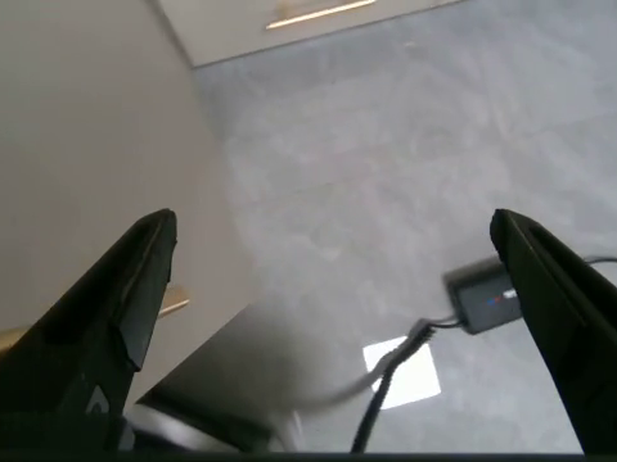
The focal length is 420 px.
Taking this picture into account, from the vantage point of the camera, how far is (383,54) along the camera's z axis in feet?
2.713

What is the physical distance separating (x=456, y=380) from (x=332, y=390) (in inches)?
9.23

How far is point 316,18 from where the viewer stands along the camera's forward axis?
2.112 feet

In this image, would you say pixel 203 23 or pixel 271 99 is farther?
pixel 271 99

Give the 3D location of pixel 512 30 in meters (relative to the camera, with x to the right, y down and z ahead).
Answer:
(0.408, -0.403, 0.831)

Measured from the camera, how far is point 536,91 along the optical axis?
2.684ft

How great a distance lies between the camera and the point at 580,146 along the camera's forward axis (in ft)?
2.646

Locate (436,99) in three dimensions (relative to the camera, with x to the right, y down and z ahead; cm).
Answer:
(25.1, -25.9, 82.0)

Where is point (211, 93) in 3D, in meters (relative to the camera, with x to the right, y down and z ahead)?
(-0.191, -0.272, 0.820)

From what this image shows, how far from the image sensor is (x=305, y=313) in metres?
0.791

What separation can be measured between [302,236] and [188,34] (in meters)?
0.394

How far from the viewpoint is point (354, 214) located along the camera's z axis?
80.3 centimetres

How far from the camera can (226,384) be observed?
2.559 feet

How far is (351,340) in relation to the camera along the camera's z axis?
2.580 feet

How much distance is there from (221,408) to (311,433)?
174 millimetres

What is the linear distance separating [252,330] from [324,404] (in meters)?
0.193

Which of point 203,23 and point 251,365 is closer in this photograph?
point 203,23

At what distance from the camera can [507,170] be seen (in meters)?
0.805

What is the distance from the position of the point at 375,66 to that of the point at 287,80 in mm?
178
